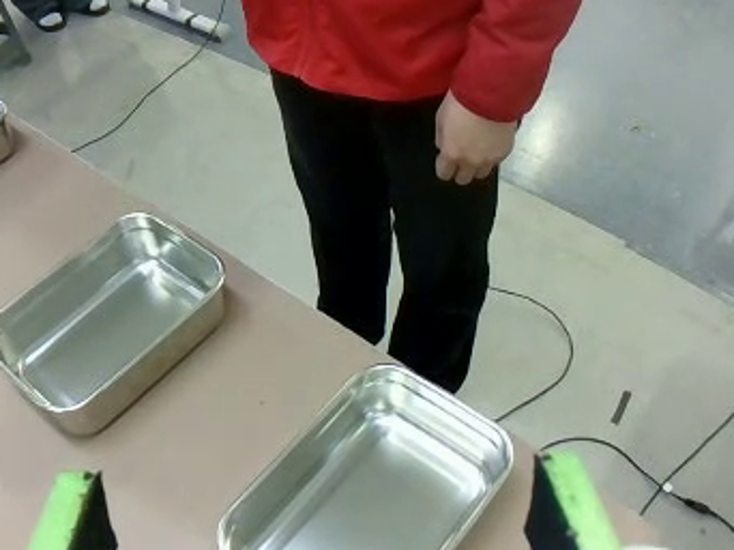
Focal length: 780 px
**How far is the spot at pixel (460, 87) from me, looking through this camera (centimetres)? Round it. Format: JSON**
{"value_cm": 72}

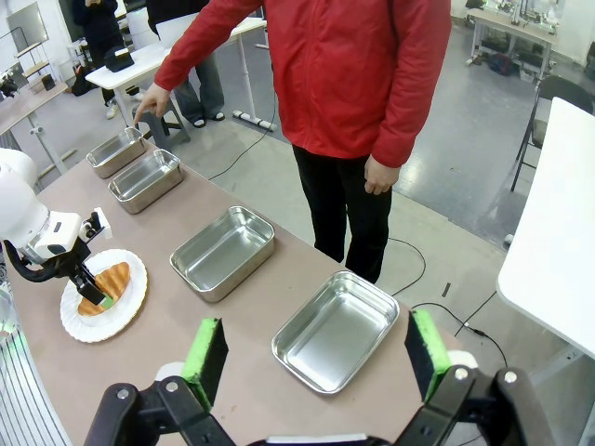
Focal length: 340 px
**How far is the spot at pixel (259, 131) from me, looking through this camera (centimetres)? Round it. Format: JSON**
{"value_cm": 256}

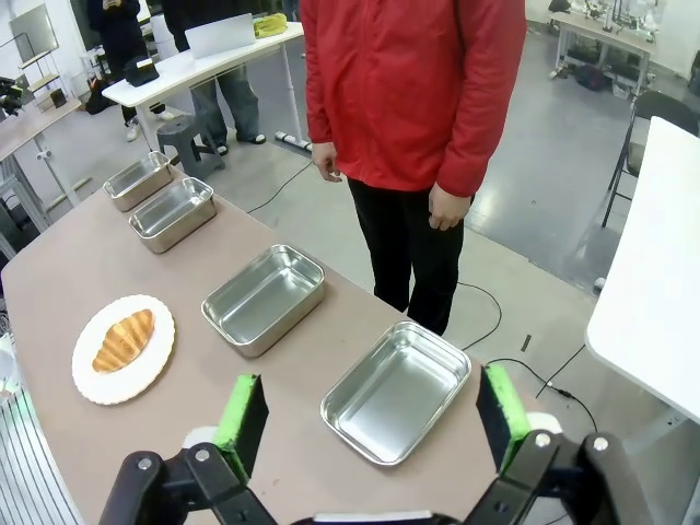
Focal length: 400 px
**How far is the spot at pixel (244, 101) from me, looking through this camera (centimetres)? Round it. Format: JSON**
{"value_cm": 244}

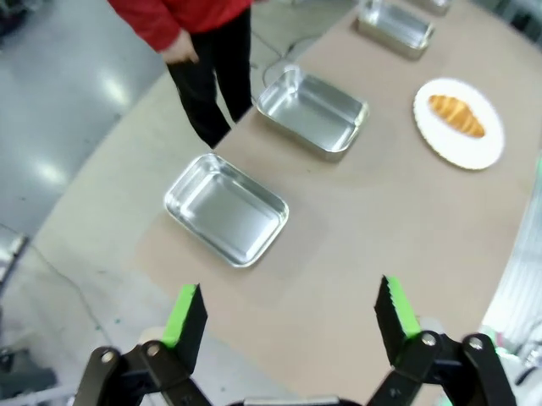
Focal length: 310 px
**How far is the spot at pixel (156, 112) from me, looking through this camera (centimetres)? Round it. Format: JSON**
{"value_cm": 165}

